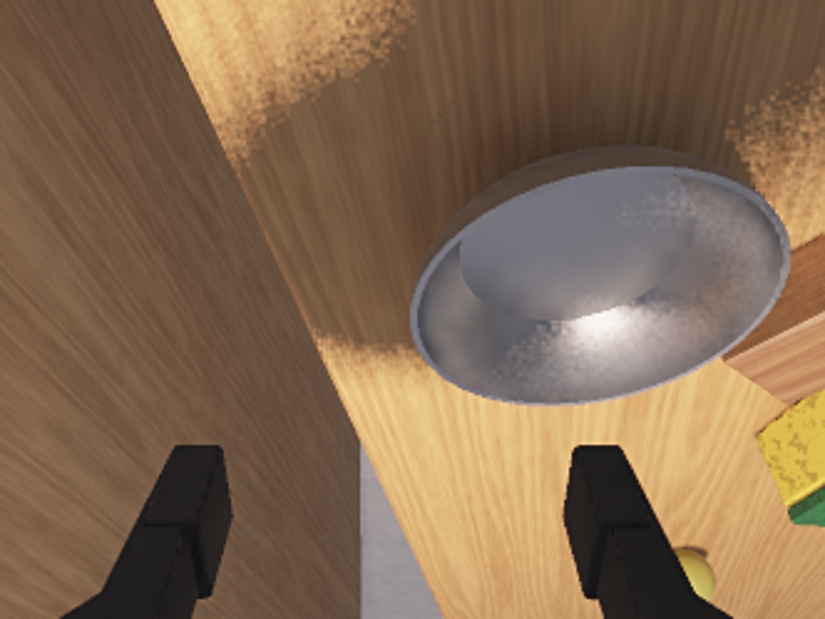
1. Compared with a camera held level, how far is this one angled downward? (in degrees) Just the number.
39
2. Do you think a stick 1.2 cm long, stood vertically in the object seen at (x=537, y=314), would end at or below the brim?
yes
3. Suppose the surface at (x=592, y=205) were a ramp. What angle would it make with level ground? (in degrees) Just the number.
0
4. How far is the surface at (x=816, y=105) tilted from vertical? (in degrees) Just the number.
90
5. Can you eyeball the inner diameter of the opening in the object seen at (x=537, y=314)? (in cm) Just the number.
8.9
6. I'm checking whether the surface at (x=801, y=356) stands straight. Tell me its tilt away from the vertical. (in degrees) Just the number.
90
